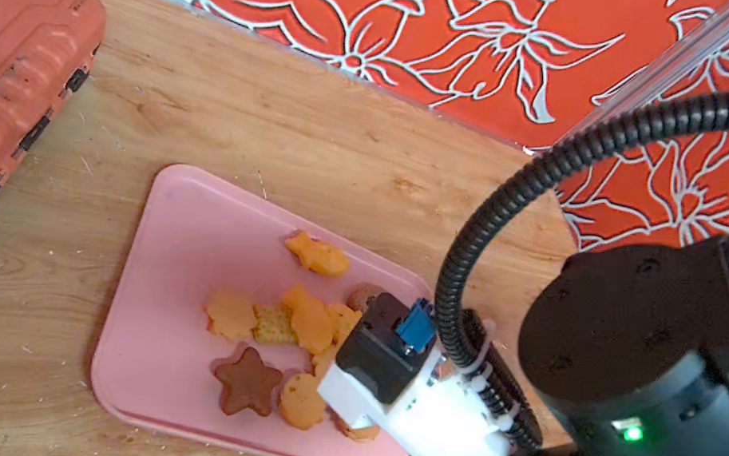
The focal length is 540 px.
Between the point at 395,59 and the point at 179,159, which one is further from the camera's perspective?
the point at 395,59

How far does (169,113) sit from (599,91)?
0.672 metres

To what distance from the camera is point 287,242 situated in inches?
19.89

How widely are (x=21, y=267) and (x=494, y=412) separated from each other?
12.78 inches

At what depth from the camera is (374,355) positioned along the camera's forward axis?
8.52 inches

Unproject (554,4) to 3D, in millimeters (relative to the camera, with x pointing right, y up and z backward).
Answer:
(250, 272, -741)

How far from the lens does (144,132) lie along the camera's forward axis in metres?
0.482

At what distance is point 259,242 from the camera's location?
1.612 feet

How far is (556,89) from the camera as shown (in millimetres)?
859

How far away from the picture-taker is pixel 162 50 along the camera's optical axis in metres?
0.548

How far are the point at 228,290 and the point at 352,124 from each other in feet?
1.010

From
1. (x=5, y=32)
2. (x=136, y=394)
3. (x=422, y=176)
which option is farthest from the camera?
(x=422, y=176)

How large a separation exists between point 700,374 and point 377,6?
0.621m

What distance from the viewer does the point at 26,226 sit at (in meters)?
0.377

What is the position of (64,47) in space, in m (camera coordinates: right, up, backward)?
(-0.220, 0.122, -0.403)

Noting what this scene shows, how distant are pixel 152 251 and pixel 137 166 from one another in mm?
79

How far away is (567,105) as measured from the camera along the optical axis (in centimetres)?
88.9

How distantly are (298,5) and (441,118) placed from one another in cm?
26.7

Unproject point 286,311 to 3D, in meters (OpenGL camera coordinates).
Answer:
(-0.068, -0.070, -0.464)

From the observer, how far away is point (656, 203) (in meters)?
0.863

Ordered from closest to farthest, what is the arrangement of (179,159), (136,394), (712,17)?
(136,394) < (179,159) < (712,17)

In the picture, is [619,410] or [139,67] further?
[139,67]
